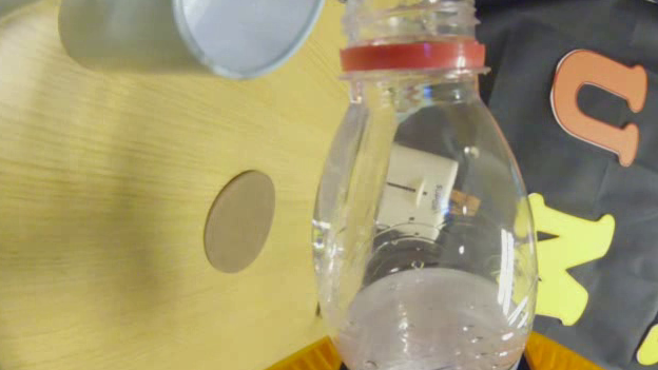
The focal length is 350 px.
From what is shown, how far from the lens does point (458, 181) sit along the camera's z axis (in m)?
0.073

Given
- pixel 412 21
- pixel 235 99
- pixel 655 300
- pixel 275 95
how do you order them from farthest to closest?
pixel 655 300, pixel 275 95, pixel 235 99, pixel 412 21

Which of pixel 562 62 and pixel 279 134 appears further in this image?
pixel 562 62

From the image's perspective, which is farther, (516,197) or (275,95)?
(275,95)

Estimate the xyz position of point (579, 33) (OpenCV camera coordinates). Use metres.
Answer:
(0.665, -0.523, 0.701)

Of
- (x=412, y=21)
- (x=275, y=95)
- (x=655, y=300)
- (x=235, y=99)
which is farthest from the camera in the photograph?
(x=655, y=300)

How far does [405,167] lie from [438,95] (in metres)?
0.021

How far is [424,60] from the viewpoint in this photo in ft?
0.230

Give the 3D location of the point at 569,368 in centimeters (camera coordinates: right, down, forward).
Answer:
(7.4, 7.2, 7.8)

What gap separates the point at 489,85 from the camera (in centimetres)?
75.9

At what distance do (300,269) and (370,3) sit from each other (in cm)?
50.7

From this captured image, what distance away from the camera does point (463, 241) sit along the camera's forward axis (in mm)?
74

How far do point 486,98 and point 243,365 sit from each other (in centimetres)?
81.6

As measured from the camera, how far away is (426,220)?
0.246ft

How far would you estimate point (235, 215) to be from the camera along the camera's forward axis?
1.164ft

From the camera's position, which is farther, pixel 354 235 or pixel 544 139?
pixel 544 139

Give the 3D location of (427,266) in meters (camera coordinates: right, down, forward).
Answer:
(0.022, 0.022, 0.076)

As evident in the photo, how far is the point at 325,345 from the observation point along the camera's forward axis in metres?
0.125

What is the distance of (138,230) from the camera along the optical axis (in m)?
0.240

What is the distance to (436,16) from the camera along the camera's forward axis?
0.225 feet

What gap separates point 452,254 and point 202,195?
270 millimetres

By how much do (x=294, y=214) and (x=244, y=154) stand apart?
0.527ft

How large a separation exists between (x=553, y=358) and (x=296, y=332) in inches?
21.57
